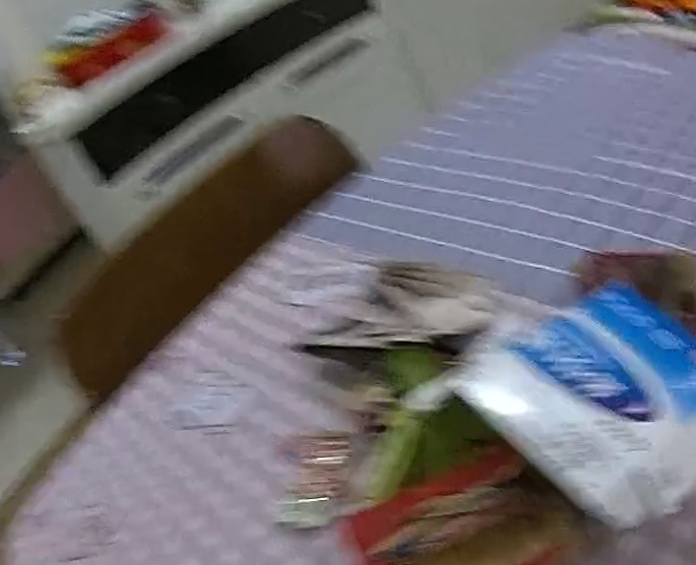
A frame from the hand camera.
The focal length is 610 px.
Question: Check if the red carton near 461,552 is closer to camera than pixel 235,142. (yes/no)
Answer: Yes.

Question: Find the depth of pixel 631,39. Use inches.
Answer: Approx. 32.6 inches.

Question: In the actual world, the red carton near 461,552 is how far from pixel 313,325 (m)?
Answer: Approx. 0.282 metres.

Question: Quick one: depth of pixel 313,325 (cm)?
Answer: Approx. 53.3 centimetres.

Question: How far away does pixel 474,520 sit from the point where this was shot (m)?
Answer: Approx. 0.283 metres.

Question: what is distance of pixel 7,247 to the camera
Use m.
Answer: Approx. 2.612 metres.

